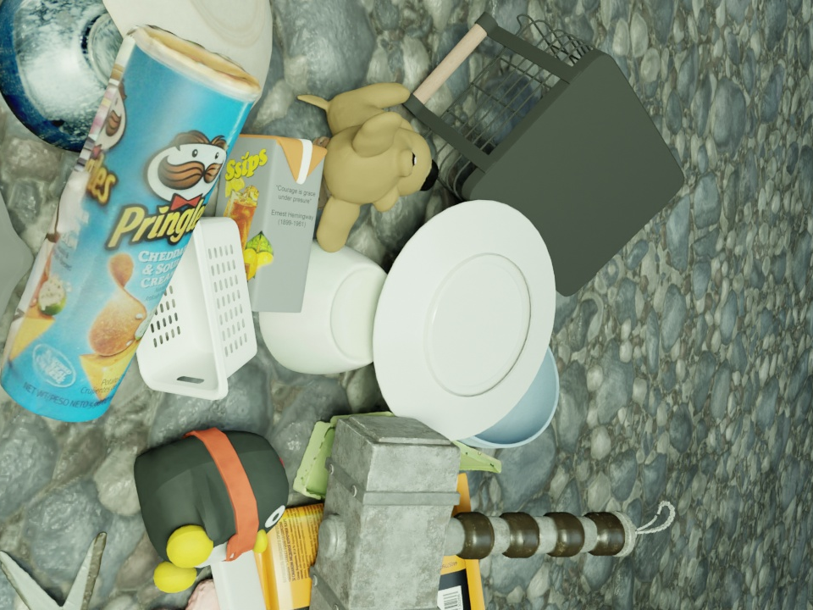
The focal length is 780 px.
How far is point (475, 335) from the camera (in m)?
0.649
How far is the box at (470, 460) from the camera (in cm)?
72.6
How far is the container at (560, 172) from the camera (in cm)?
73.6
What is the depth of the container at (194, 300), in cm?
53.7
